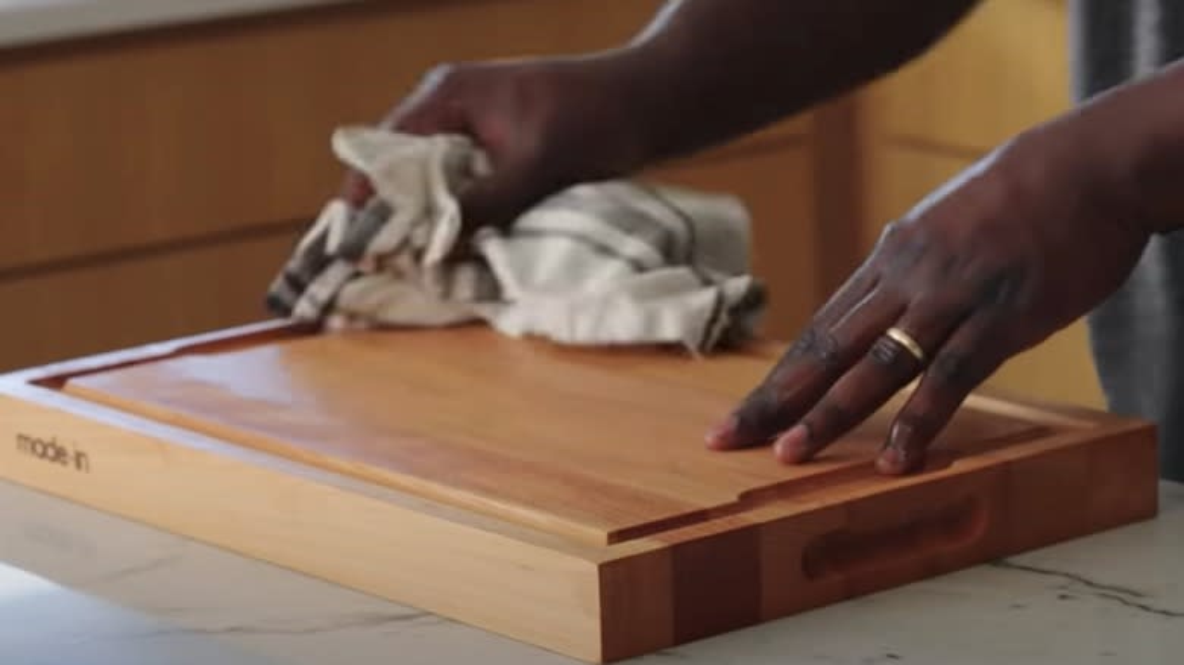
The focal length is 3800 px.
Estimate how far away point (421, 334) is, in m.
2.058
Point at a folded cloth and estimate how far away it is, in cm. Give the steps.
Position in the image: (522, 260)
Edge pixels: (304, 237), (759, 283)
Apparent size = sqrt((759 - 304)**2 + (283 - 237)**2) = 457 px
Physical size ~ 25.2 cm
Depth = focal length * physical size / apparent size = 3800 * 25.2 / 457 = 209.5 cm
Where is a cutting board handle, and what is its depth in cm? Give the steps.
Position in the image: (899, 536)
Edge pixels: (802, 564), (988, 510)
Apparent size = sqrt((988 - 802)**2 + (564 - 510)**2) = 194 px
Physical size ~ 8.8 cm
Depth = focal length * physical size / apparent size = 3800 * 8.8 / 194 = 172.4 cm
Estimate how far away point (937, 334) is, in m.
1.770
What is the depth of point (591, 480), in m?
1.739
